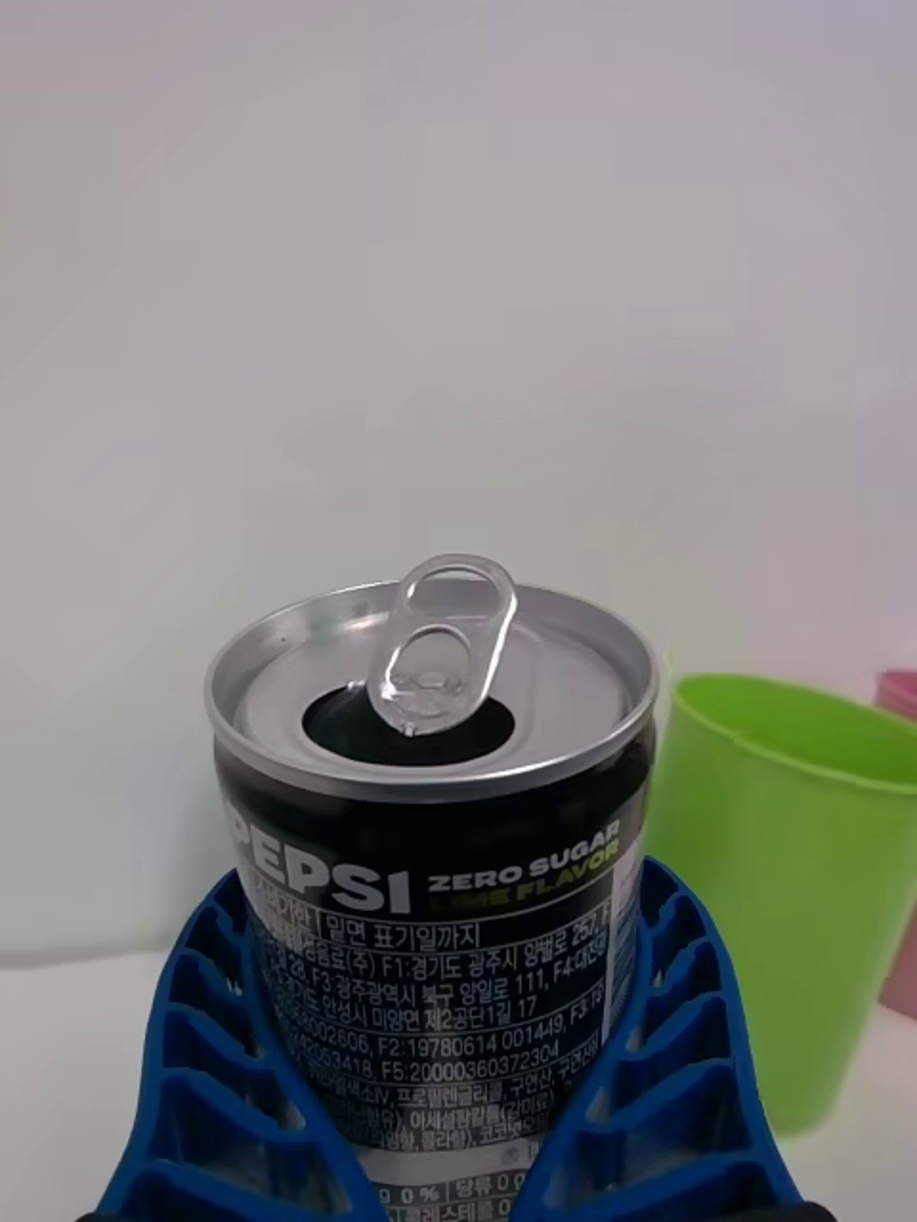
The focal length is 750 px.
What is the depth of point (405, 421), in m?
0.439
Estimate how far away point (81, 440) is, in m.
0.380
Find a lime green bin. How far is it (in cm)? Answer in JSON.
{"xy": [803, 837], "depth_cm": 37.4}
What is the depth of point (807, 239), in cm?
49.7
